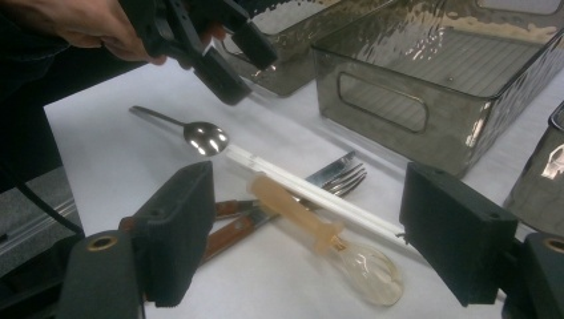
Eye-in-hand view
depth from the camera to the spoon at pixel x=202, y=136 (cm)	30.1
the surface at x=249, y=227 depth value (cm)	21.2
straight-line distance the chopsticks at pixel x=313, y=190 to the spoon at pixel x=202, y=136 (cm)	14.1
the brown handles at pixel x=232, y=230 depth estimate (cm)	21.0
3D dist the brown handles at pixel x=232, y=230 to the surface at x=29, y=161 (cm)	139.7
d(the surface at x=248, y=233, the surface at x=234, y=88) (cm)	10.6
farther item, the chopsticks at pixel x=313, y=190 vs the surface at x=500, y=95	chopsticks at pixel x=313, y=190
